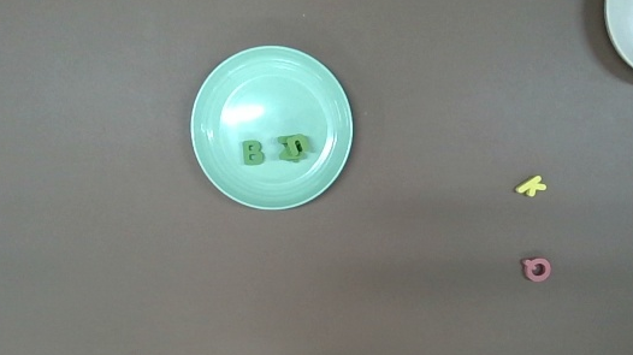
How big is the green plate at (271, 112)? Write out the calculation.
Physical size ~ 19.9 cm
Opposite edges: (271, 46), (271, 208)
Size in pixels = 208 - 46 = 162 px
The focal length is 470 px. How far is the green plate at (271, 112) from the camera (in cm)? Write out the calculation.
Distance = focal length * physical size / size in pixels = 470 * 19.9 / 162 = 57.7 cm
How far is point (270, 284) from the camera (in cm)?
63.5
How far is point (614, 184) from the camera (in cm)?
61.7
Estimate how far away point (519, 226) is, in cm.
62.5
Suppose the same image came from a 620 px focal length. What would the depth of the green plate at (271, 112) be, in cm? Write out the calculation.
Distance = focal length * physical size / size in pixels = 620 * 19.9 / 162 = 76.2 cm
